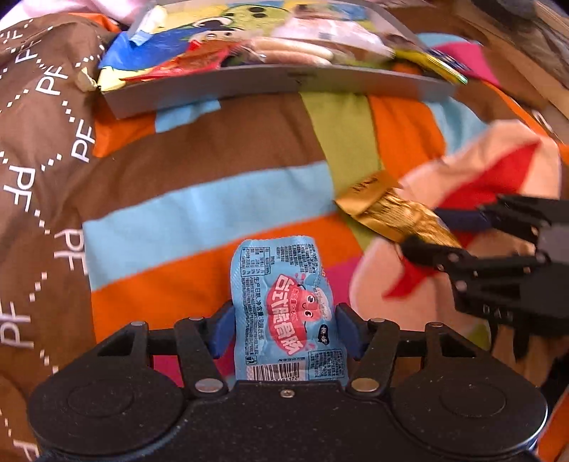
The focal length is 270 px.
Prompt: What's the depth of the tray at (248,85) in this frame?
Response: about 189 mm

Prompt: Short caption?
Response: Gripper over packets on colourful cloth

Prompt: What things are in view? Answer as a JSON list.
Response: ["light blue packet", "gold packet", "grey tray of colourful items", "multicoloured cloth", "black gripper"]

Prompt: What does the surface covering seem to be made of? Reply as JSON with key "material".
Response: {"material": "fabric"}

